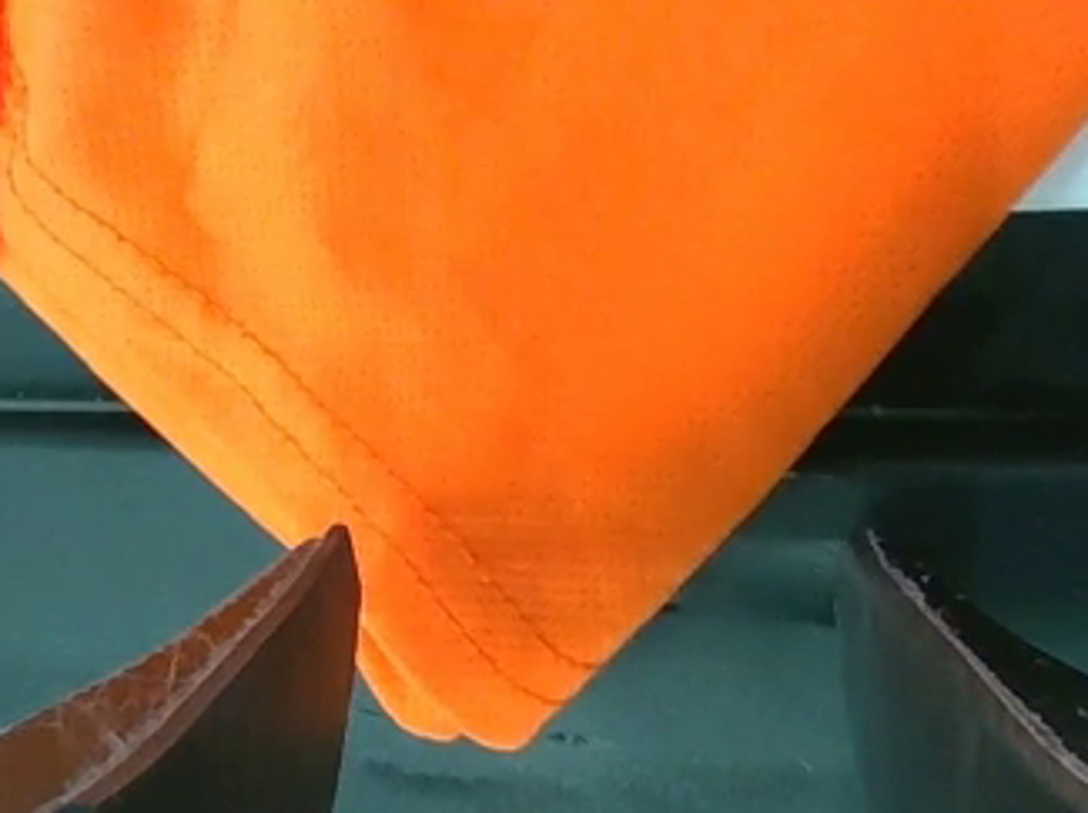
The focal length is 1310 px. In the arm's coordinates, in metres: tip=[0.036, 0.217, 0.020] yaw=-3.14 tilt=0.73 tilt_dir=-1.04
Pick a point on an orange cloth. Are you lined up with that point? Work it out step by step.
Orange cloth: pixel (480, 25)
Spot straight below the gripper: (608, 559)
Gap right in the image ≈ -0.015 m
Gap up in the image ≈ 0.060 m
Image right, in the arm's axes = (cos(yaw), sin(yaw)) = (cos(-3.14), sin(-3.14)) = (-1.000, -0.002)
Image up, in the arm's axes = (-sin(yaw), cos(yaw)) = (0.002, -1.000)
Move = gap right × image right + gap up × image up = -0.015 × (-1.000, -0.002) + 0.060 × (0.002, -1.000) = (0.015, -0.060) m
Target = tip + move = (0.036, 0.217) + (0.015, -0.060) = (0.051, 0.157) m
Length of the move = √(0.015² + (-0.060)²) = 0.062 m
Lined up (within 0.02 m)? 0.062 ≥ 0.02, so no
